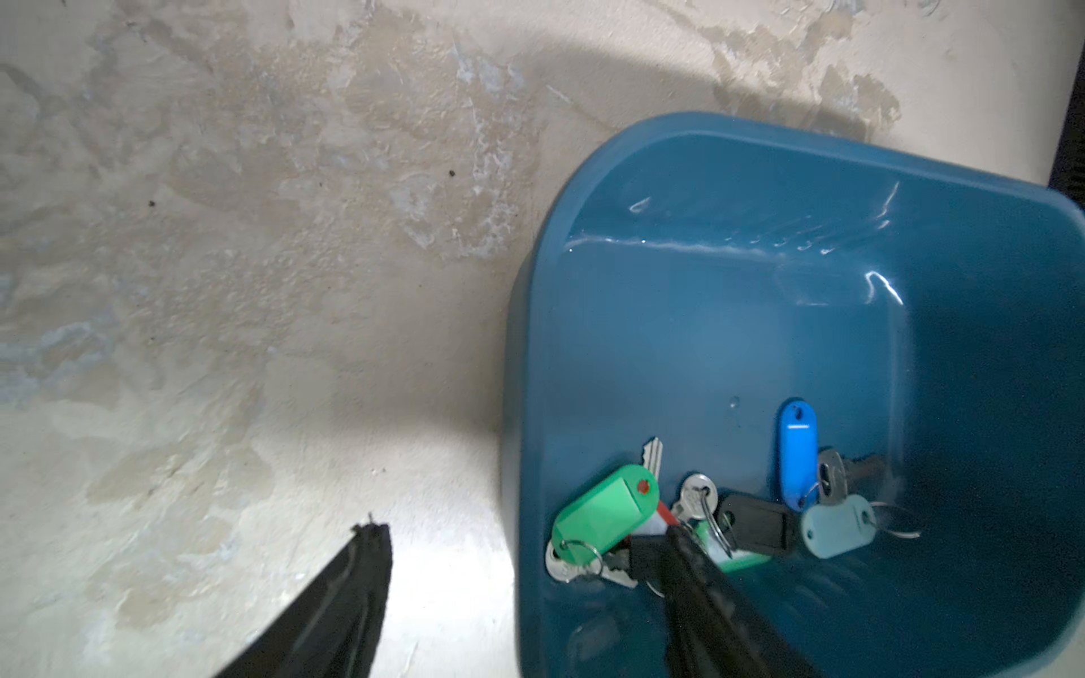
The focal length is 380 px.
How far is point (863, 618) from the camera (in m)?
0.147
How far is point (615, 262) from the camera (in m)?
0.157
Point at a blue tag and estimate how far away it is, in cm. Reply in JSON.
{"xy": [798, 452], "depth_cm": 17.9}
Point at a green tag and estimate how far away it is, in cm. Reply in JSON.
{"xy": [605, 510], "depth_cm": 15.0}
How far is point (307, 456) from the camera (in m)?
0.128
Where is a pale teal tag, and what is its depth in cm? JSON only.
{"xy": [837, 525], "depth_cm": 18.3}
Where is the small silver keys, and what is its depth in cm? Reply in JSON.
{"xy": [695, 499], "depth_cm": 16.5}
